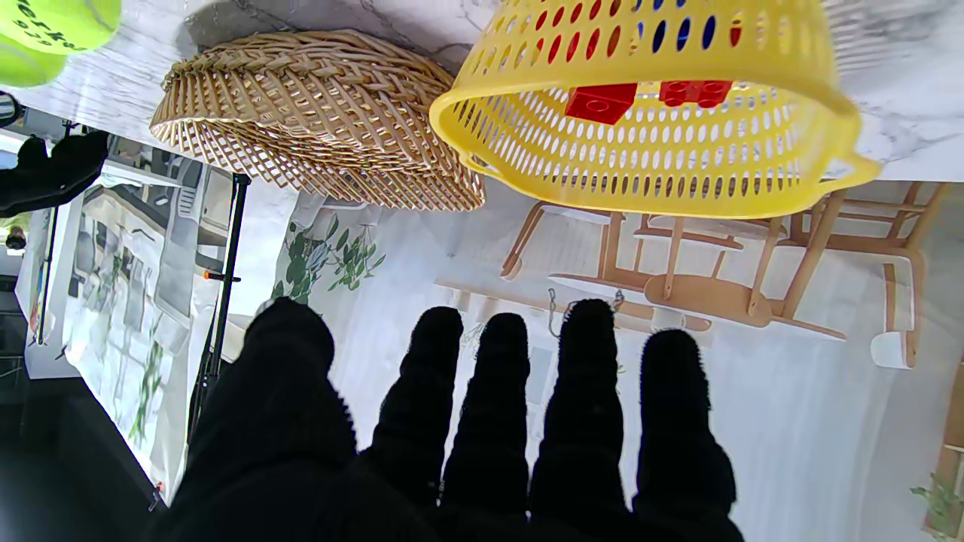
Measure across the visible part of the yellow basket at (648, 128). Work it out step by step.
Physical span ≈ 14.6 cm
Edges: (428, 109), (859, 109)
Apparent span = 859 - 428 = 431 px
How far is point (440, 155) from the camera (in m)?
0.266
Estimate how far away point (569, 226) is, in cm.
72.5
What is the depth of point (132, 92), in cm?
48.2
